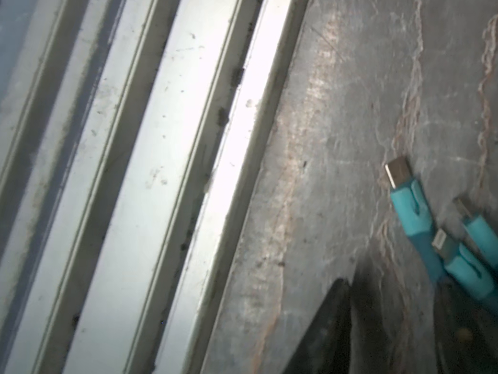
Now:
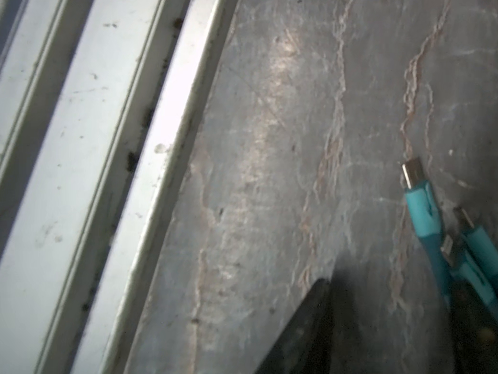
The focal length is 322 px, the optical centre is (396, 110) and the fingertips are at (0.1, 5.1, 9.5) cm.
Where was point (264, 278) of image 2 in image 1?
[345, 229]
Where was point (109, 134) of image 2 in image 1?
[205, 90]
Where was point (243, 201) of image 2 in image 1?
[325, 155]
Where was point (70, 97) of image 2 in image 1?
[172, 54]
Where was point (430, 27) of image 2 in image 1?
out of view
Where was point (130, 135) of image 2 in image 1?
[221, 93]
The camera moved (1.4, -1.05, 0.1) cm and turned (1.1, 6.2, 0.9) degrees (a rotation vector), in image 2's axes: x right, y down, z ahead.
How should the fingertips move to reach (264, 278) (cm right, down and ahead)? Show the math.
In image 1: (345, 229)
Lens distortion: small
Without the rotation = (345, 229) rotated by (-1.1, -6.2, -0.9) degrees = (310, 240)
Disparity in x = 310 - 264 = 46 px
Pixels from centre = 310 - 396 = -86 px
Depth = (focal length * move right - pixels from centre * move ahead) / disparity = (322 * 1.4 - (-86) * 0.1) / 46 = (450.8 - (-8.6)) / 46 = 459.4 / 46 = 10.0 cm
Right of the camera ~ -4.1 cm
Down from the camera ~ 4.9 cm
From the fingertips = (right, down, depth) - fingertips = (-4.1, 4.9, 10.0) - (0.1, 5.1, 9.5) = (-4.2, -0.2, 0.5) cm
Is that point where the fingertips would close? maybe
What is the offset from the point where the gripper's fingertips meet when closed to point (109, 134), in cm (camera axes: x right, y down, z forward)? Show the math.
In image 1: (205, 90)
Lens distortion: small
Without the rotation = (205, 90) rotated by (-1.1, -6.2, -0.9) degrees = (154, 98)
Disparity in x = 154 - 109 = 45 px
Pixels from centre = 154 - 396 = -242 px
Depth = (focal length * move right - pixels from centre * move ahead) / disparity = (322 * 1.4 - (-242) * 0.1) / 45 = (450.8 - (-24.2)) / 45 = 475 / 45 = 10.6 cm
Right of the camera = (x - centre x) * depth / focal length = (109 - 396) * 10.6 / 322 = -9.4 cm
Down from the camera = (y - centre y) * depth / focal length = (134 - 110) * 10.6 / 322 = 0.8 cm
From the fingertips = (right, down, depth) - fingertips = (-9.4, 0.8, 10.6) - (0.1, 5.1, 9.5) = (-9.5, -4.3, 1.1) cm
Is that point where the fingertips would close? no
